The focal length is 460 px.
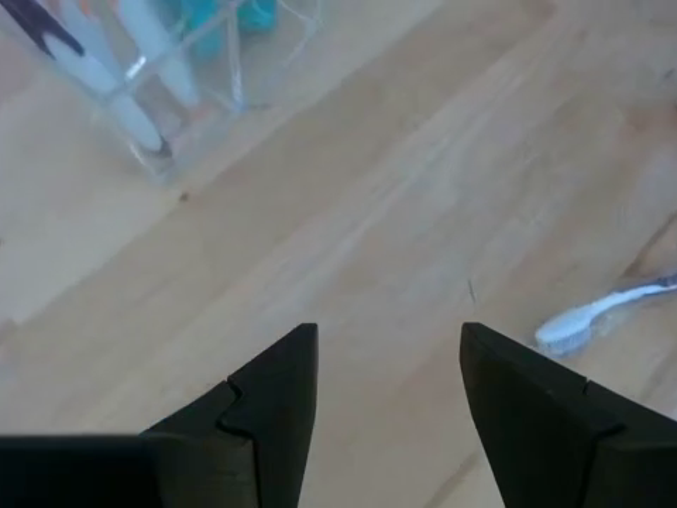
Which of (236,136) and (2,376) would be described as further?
(236,136)

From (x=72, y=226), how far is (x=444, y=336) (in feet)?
0.614

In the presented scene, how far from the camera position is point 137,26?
18.1 cm

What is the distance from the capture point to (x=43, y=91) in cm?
22.5

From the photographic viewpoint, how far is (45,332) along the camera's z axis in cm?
20.2

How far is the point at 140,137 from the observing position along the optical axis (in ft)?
0.660

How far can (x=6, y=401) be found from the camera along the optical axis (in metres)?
0.194

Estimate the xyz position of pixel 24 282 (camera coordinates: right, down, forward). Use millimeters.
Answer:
(-141, 13, 205)

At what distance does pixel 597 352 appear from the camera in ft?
0.794

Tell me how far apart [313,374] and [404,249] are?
5.88 inches

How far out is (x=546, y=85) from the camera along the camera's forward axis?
27.5 cm

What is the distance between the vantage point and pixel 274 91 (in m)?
0.245

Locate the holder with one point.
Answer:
(160, 71)

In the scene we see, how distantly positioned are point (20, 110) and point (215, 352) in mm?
150

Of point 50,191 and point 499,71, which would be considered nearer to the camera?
point 50,191

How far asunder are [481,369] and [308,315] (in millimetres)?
138

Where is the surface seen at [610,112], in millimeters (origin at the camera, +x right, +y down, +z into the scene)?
(168, -87, 278)
